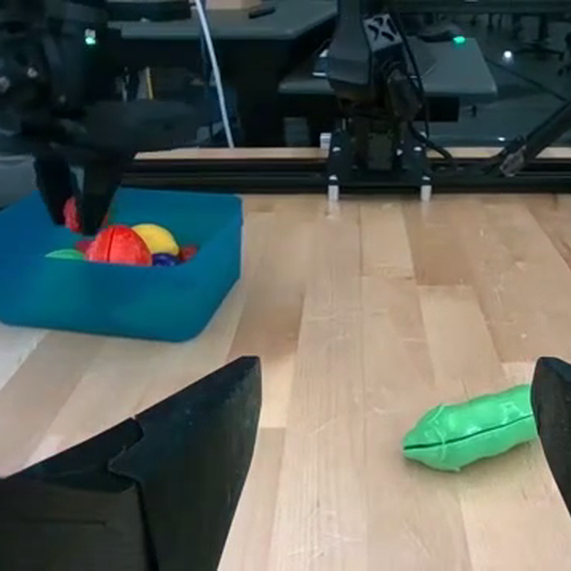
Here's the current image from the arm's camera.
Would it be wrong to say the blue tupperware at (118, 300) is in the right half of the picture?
Yes

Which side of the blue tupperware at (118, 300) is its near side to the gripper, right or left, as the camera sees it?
Right

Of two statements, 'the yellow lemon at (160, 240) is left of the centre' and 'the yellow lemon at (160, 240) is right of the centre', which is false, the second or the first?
The second

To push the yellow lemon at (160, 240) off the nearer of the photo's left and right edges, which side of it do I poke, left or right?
Right

